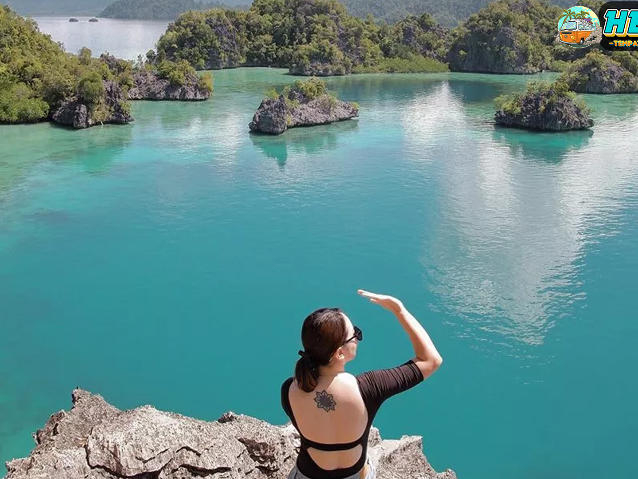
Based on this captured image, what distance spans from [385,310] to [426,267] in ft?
11.7

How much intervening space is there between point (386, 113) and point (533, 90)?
42.8 ft

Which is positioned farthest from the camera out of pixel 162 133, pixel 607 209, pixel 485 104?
pixel 485 104

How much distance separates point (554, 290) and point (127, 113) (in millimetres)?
39058

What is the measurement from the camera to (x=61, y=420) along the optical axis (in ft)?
30.0

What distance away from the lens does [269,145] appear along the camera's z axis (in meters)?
46.0

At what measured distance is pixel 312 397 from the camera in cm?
456

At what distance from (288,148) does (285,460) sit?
38.4 metres

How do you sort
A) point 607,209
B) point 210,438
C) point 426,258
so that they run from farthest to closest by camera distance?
point 607,209, point 426,258, point 210,438

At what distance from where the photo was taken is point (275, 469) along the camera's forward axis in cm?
768

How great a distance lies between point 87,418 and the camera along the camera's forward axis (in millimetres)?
9406

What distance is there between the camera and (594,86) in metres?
71.2

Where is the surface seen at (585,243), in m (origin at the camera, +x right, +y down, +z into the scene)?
(10.75, 0.17, 27.03)

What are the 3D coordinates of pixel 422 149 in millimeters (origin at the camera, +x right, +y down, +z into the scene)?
(6872, -5958, 44548)

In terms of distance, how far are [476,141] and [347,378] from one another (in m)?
44.7

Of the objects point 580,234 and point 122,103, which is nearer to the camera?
point 580,234

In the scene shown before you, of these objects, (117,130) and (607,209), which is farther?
(117,130)

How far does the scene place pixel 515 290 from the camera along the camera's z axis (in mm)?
22768

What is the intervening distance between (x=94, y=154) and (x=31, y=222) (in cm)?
1410

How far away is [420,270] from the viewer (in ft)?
80.8

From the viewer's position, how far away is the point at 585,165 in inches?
1579

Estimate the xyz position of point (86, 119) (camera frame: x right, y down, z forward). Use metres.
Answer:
(-17.10, -8.81, 49.95)

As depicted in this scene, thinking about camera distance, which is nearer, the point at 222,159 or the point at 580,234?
the point at 580,234
